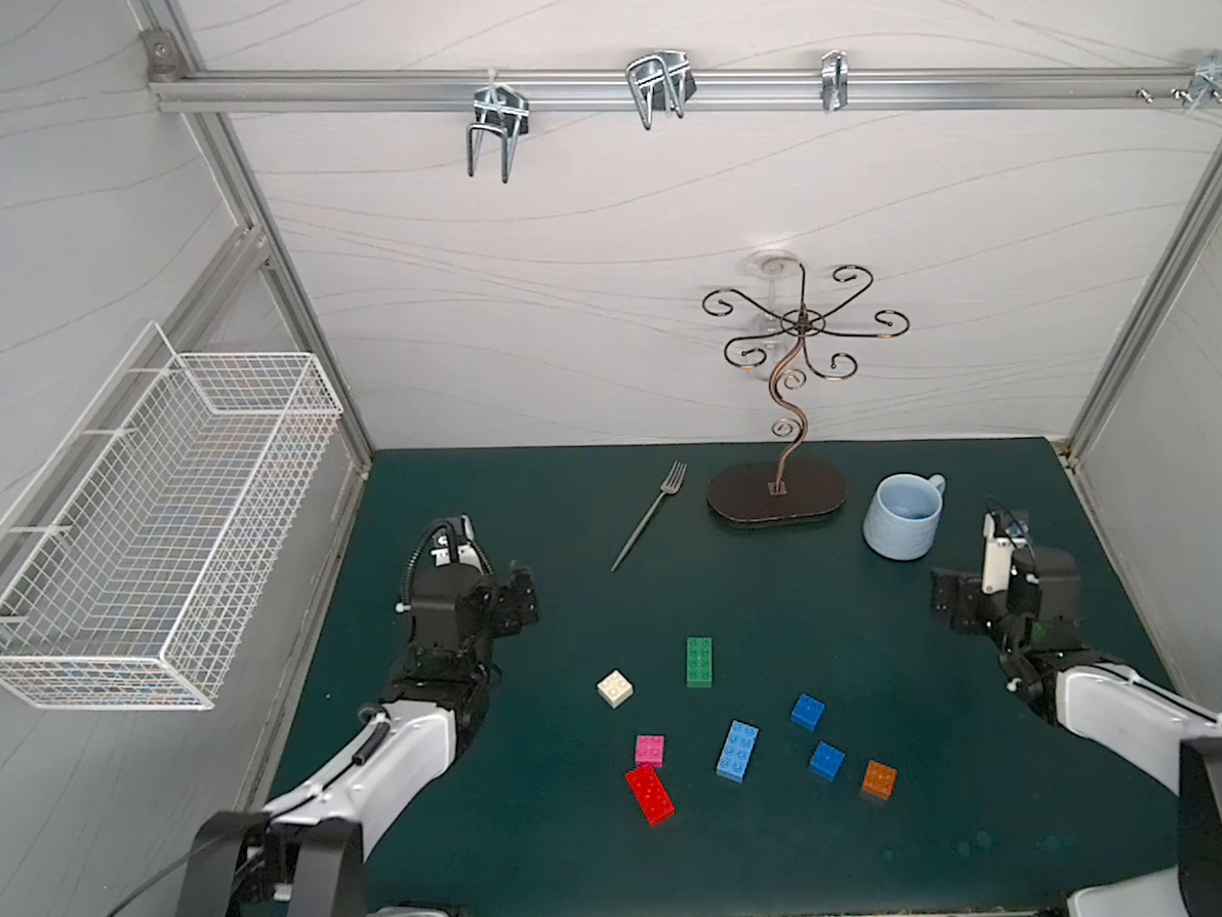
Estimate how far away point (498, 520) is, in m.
1.123
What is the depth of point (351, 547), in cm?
113.6
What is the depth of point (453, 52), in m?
0.805
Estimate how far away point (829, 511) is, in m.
1.114
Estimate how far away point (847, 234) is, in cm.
97.8
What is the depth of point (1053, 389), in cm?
118.0
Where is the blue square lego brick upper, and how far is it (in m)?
(808, 711), 0.927 m
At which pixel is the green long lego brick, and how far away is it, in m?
(698, 649), 0.992 m
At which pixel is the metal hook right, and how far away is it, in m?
(1209, 78), 0.786 m
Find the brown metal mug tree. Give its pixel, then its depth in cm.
(761, 492), 116.8 cm
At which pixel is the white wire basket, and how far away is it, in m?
(128, 574), 0.688 m
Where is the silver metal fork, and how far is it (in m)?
(675, 478), 1.193 m
